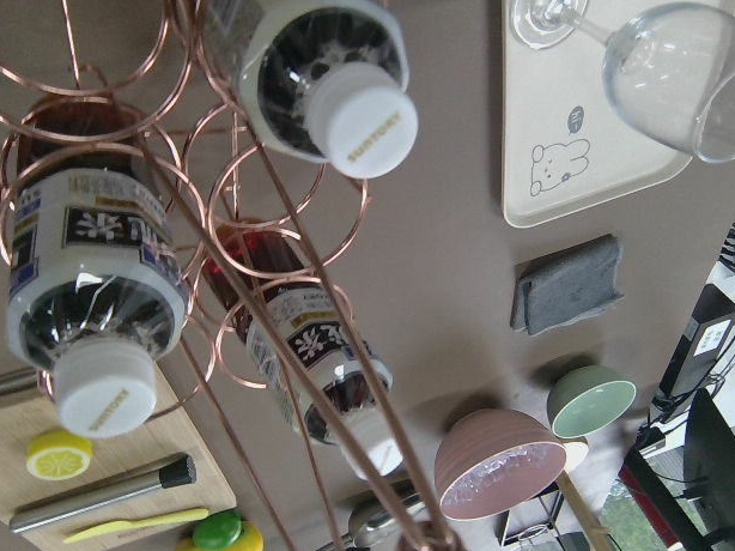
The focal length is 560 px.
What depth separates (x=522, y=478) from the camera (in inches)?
32.36

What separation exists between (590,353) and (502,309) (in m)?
0.209

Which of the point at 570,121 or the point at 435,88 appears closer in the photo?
the point at 435,88

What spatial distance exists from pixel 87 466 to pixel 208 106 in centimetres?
39.3

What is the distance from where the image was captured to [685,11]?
296 mm

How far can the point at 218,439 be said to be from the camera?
613 mm

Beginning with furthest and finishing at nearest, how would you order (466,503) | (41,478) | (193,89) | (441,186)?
(466,503) > (41,478) > (441,186) > (193,89)

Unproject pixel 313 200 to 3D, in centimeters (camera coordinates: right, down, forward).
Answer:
(-4.6, -6.3, 47.2)

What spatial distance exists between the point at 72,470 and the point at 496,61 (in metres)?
0.535

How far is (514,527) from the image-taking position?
1.047 metres

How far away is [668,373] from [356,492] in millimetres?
541

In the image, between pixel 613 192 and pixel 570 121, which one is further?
pixel 613 192

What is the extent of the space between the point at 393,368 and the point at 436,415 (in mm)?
132

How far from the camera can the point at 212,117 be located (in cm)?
40.3

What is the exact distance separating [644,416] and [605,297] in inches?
15.31

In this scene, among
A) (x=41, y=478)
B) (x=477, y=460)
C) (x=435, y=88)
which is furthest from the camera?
(x=477, y=460)

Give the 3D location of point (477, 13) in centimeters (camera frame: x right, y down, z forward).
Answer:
(8.3, -19.7, 42.1)

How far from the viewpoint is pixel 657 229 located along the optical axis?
655 millimetres

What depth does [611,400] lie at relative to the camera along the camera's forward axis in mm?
783

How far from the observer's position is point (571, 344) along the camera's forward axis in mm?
740

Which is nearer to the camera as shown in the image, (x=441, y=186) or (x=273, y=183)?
(x=273, y=183)

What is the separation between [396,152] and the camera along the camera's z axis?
203mm

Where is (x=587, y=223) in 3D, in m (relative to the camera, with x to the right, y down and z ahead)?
(0.239, -0.057, 0.606)
